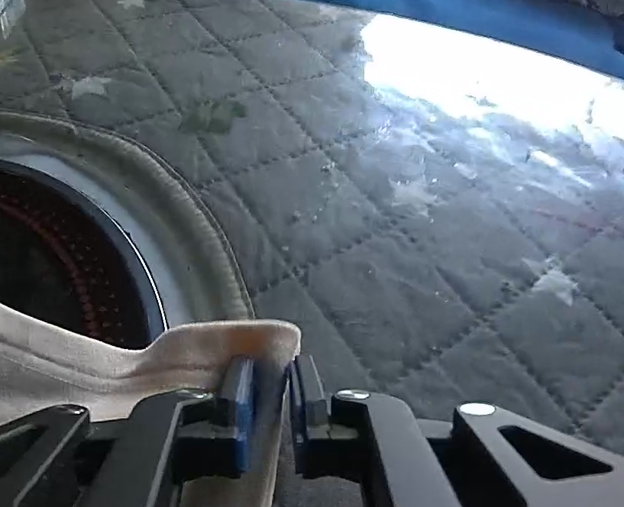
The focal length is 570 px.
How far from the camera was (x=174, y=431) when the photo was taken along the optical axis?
85mm

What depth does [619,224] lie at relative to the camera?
267 millimetres

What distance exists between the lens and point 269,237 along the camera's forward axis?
0.23 metres

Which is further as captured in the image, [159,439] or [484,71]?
[484,71]

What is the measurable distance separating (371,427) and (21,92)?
28.1 centimetres

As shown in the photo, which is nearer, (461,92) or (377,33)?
(461,92)

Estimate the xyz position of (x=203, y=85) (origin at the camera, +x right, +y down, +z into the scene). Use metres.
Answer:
(-0.059, -0.092, 0.299)

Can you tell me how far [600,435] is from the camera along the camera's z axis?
0.608 ft

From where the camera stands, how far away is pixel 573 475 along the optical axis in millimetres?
71

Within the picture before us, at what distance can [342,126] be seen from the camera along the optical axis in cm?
28.8

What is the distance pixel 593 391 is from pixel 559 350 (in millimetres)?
22

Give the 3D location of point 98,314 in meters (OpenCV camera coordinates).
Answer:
(-0.078, 0.023, 0.196)

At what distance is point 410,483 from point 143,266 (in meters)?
0.17

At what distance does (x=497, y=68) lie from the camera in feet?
1.17

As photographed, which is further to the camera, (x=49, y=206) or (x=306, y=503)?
(x=49, y=206)

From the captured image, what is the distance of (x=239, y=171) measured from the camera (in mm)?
255

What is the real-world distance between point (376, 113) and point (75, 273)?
0.586 feet
